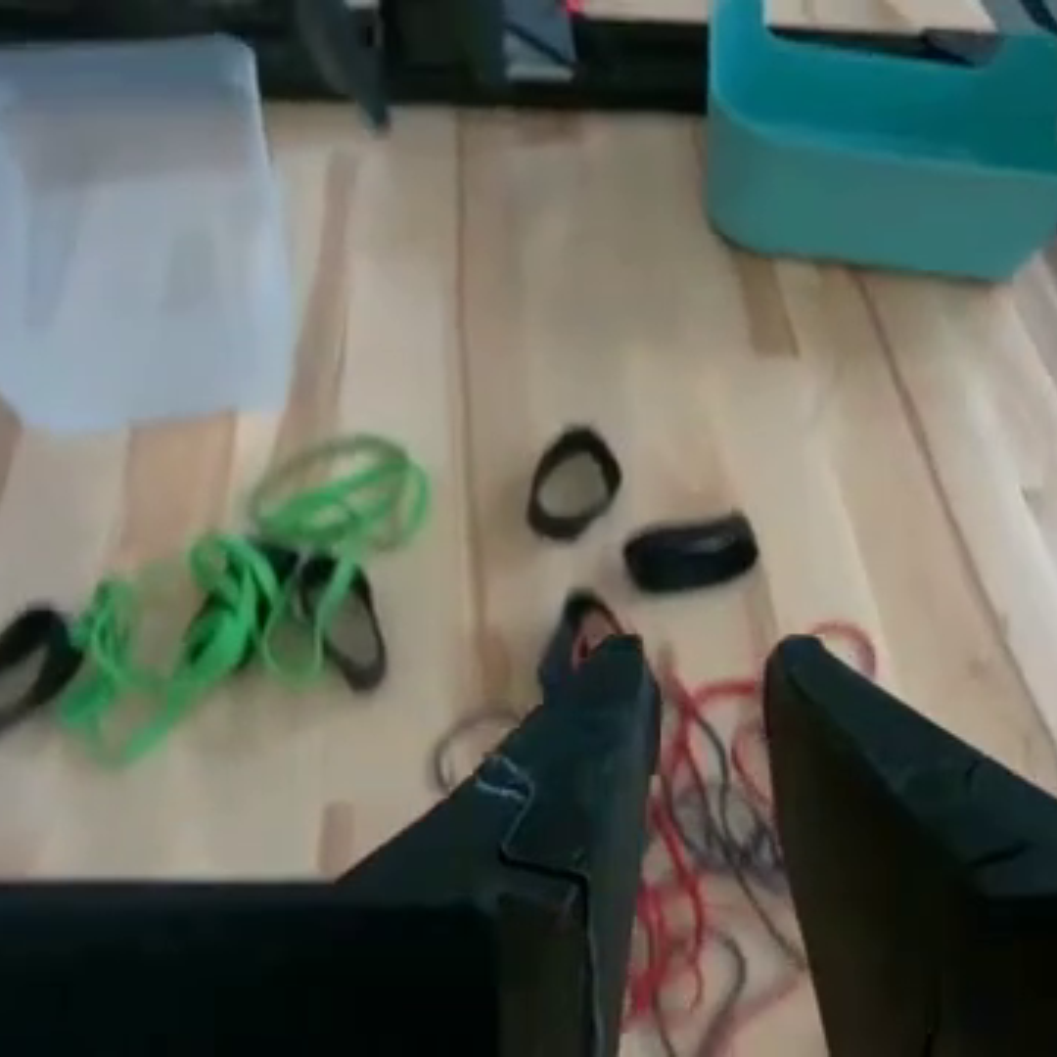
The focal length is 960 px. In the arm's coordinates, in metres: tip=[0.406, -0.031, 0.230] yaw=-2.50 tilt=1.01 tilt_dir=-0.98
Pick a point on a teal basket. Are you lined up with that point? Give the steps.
Teal basket: pixel (894, 162)
Where the gripper would land, going straight down: (595, 1036)
Offset right in the image ≈ 0.123 m
Offset up in the image ≈ 0.351 m
Image right, in the arm's axes = (cos(yaw), sin(yaw)) = (cos(-2.50), sin(-2.50)) = (-0.801, -0.598)
Image up, in the arm's axes = (-sin(yaw), cos(yaw)) = (0.598, -0.801)
Move = offset right × image right + offset up × image up = 0.123 × (-0.801, -0.598) + 0.351 × (0.598, -0.801) = (0.111, -0.355) m
Goal = tip + move = (0.406, -0.031) + (0.111, -0.355) = (0.517, -0.386) m
Length of the move = √(0.111² + (-0.355)²) = 0.372 m
Lined up (within 0.02 m)? 0.372 ≥ 0.02, so no
